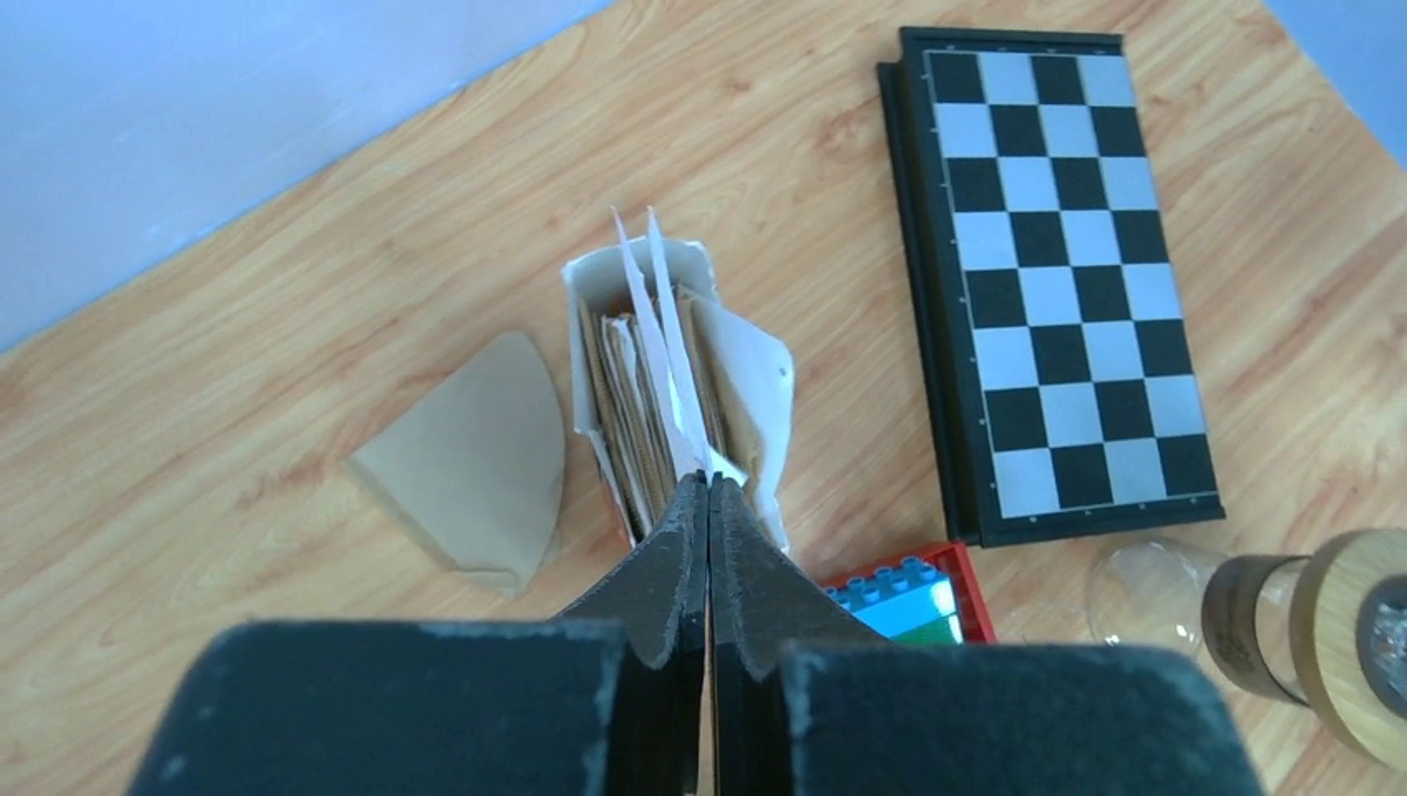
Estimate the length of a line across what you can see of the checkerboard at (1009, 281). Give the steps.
Actual size: about 16.1 cm
Endpoints: (915, 296), (1169, 256)
Apparent size = sqrt((1169 - 915)^2 + (296 - 256)^2) = 257 px
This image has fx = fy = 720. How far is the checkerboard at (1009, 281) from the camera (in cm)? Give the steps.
Distance from the camera = focal length * actual size / apparent size = 720 * 16.1 / 257 = 45.1 cm
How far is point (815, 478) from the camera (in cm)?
41.8
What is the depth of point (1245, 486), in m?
0.468
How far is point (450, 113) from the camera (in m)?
0.417
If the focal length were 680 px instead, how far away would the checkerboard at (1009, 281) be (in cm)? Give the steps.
Distance from the camera = focal length * actual size / apparent size = 680 * 16.1 / 257 = 42.6 cm
